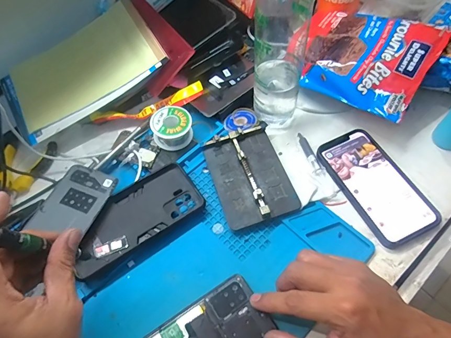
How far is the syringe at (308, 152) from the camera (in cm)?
42.7
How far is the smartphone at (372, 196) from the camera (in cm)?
39.5
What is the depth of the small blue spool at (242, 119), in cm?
45.1
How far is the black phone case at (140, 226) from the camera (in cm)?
38.7
